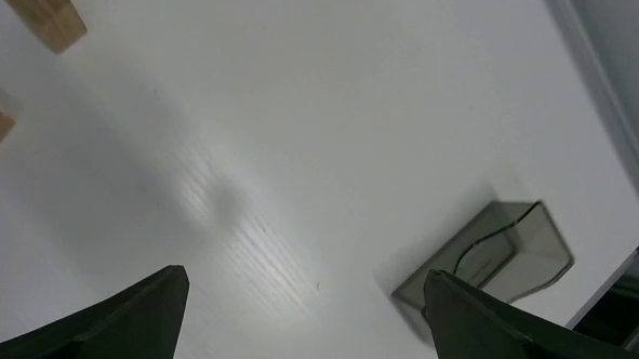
| gripper advance needed to reach the block at (41, 5) | 19 cm |
| the block at (41, 5) lateral side vs the fingertips | Left |
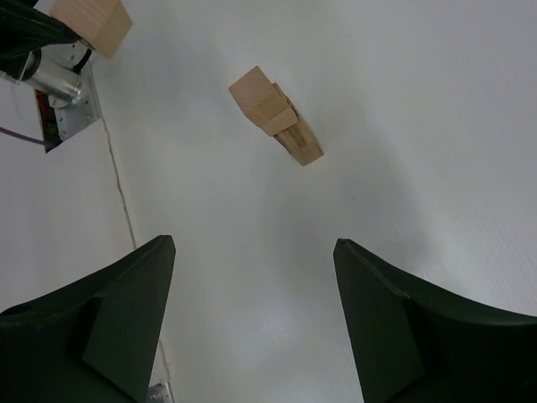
| gripper advance needed to reach the wood block at (88, 9) | 14 cm |
| the wood block at (88, 9) lateral side vs the fingertips | Left |
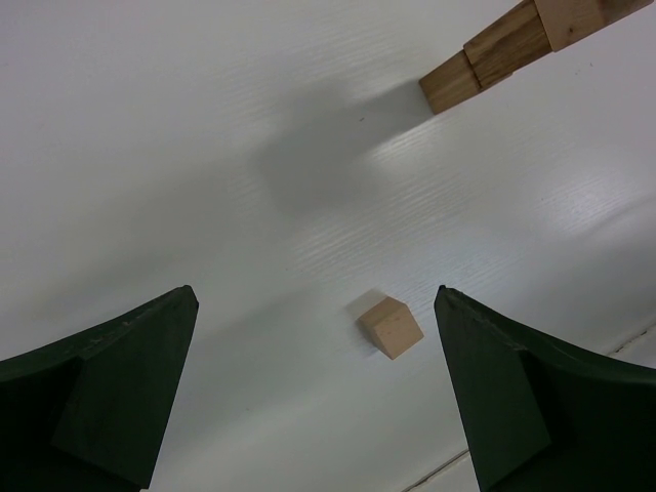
| gripper advance needed to reach the block at (393, 328) | 6 cm |
| the block at (393, 328) lateral side vs the fingertips | Right |
